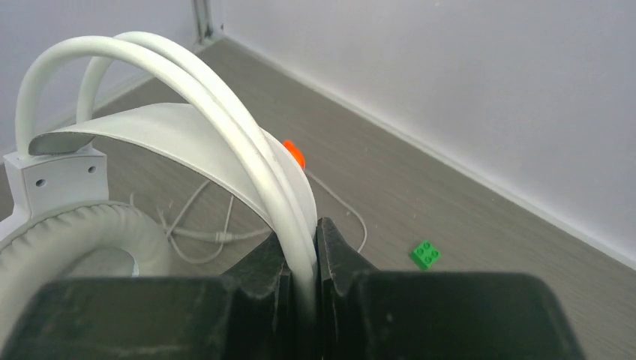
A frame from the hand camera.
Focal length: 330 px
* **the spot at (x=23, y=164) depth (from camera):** 14 cm
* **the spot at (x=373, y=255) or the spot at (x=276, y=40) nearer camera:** the spot at (x=373, y=255)
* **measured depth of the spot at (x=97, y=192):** 17 cm
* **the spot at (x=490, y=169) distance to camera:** 60 cm
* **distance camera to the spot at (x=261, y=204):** 10 cm
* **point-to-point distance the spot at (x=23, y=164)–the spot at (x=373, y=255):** 42 cm
